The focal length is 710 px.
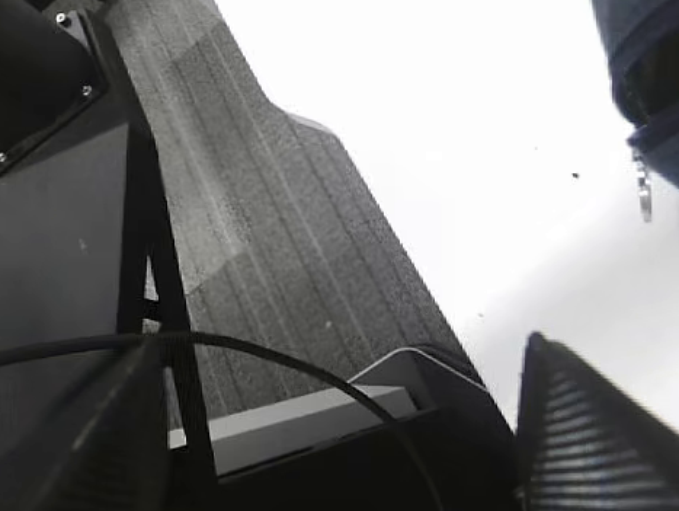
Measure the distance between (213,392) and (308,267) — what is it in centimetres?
28.2

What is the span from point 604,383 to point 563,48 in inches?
11.00

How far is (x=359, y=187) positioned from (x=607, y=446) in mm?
1155

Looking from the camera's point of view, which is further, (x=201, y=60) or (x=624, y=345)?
(x=201, y=60)

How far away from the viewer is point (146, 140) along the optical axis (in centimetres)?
45.2

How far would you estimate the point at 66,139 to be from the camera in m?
0.46

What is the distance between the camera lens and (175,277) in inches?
19.21

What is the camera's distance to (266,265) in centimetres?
129.1

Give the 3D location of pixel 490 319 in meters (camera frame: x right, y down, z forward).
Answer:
(0.069, 0.029, 0.324)

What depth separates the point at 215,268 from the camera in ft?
4.43

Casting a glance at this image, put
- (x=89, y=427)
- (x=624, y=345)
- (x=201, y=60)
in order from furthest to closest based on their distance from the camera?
(x=201, y=60), (x=624, y=345), (x=89, y=427)

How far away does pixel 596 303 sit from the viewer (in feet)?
0.99

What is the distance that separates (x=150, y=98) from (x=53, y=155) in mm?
1172

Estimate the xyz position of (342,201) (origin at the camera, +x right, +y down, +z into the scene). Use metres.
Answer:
(0.005, -0.094, 1.243)

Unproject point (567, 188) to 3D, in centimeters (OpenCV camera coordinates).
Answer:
(10.4, -3.0, 32.3)

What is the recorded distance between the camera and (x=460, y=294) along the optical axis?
0.34m

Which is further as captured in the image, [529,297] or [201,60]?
[201,60]

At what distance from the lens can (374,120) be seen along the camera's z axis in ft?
1.27

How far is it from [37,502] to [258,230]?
1.25 metres

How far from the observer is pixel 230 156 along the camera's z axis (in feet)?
4.62

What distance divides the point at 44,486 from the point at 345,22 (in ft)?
1.25

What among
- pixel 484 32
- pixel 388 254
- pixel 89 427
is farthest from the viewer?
pixel 388 254

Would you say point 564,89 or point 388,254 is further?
point 388,254
